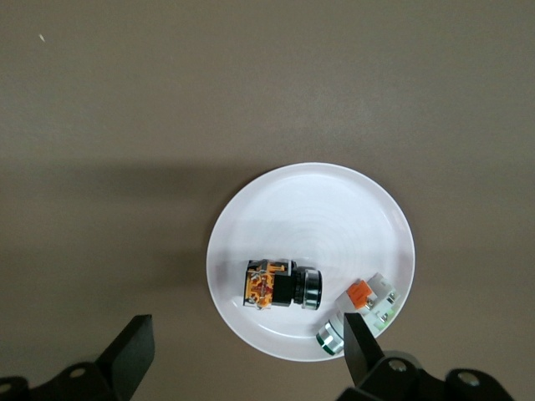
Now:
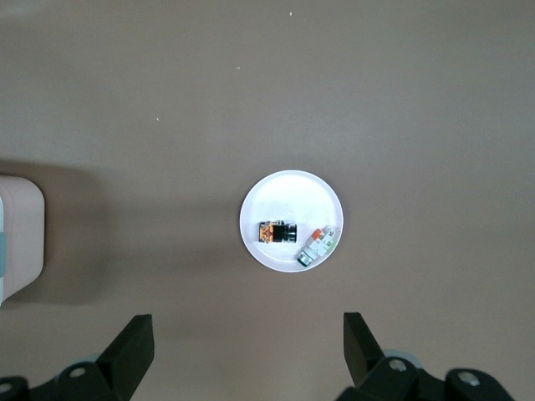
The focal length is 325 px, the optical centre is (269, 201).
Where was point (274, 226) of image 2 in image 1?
[276, 277]
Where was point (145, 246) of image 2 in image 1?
[21, 295]
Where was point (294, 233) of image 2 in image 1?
[316, 292]
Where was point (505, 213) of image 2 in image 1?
out of view
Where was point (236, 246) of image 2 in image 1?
[199, 303]
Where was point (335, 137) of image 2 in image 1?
[410, 100]
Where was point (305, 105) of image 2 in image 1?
[355, 29]
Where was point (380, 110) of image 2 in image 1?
[507, 50]
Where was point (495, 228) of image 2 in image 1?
out of view
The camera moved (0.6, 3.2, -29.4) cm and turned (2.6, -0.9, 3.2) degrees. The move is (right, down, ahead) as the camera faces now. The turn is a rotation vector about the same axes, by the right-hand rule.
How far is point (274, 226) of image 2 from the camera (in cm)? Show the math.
In image 1: (276, 277)
Lens distortion: small
With the camera's turn undone = (276, 277) rotated by (-2.6, 0.9, -3.2) degrees = (286, 292)
Disparity in y = 292 − 226 = 66 px
Pixels from centre = 292 − 201 = 91 px
Depth = (focal length × move down − pixels from centre × move ahead) ÷ disparity = (325 × 3.2 − 91 × (-29.4)) ÷ 66 = (1040 − (-2675.4)) ÷ 66 = 3715.4 ÷ 66 = 56.3 cm
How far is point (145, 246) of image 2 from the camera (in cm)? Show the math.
In image 1: (21, 295)
Lens distortion: small
With the camera's turn undone = (21, 295) rotated by (-2.6, 0.9, -3.2) degrees = (31, 324)
Disparity in x = 31 − 145 = -114 px
Pixels from centre = 31 − 269 = -238 px
Depth = (focal length × move right − pixels from centre × move ahead) ÷ disparity = (325 × 0.6 − (-238) × (-29.4)) ÷ (-114) = (195 − 6997.2) ÷ (-114) = -6802.2 ÷ (-114) = 59.7 cm
